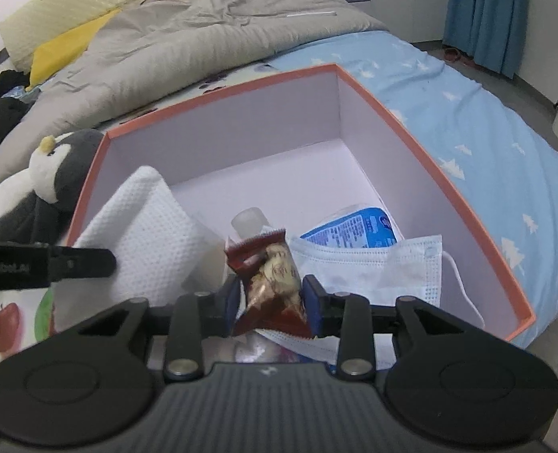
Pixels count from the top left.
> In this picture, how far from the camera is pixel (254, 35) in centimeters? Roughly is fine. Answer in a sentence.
I'd say 58 centimeters.
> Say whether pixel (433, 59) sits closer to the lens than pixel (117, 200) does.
no
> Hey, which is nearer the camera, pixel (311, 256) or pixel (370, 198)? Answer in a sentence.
It's pixel (311, 256).
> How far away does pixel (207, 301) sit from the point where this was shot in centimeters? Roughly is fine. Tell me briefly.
10 centimeters.
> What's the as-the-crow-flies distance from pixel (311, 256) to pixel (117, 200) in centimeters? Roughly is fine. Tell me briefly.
About 16 centimeters, straight-line.
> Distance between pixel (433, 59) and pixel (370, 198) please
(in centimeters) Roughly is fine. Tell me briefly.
~50 centimeters
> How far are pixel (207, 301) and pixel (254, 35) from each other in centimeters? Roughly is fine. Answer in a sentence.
I get 67 centimeters.
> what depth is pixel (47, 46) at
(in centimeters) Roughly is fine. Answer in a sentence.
I'd say 113 centimeters.
